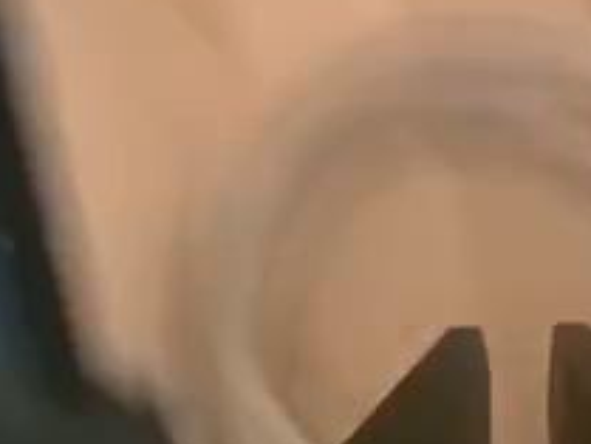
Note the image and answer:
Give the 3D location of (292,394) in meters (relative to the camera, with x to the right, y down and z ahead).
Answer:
(0.000, 0.046, 0.248)

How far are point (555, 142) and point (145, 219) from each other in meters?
0.112

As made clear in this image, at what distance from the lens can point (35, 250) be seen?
0.871 ft

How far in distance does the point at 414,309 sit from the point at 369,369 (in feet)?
0.065

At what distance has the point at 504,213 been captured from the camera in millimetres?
236

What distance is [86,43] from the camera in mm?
264

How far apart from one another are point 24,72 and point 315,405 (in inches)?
4.81

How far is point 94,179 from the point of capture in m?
0.262

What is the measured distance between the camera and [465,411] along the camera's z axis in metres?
0.080

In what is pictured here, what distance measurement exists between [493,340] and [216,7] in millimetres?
117

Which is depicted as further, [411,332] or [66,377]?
[66,377]

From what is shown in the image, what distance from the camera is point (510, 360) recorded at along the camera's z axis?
9.23 inches

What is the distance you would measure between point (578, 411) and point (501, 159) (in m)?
0.155

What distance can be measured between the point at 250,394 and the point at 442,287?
0.059 metres

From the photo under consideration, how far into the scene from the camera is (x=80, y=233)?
0.263 metres

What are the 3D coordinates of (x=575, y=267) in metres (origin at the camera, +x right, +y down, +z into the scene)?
(0.073, 0.012, 0.231)

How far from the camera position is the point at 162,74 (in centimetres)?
25.8

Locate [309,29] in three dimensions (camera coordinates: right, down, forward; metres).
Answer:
(0.005, -0.052, 0.249)

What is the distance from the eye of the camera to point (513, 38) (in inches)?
9.29
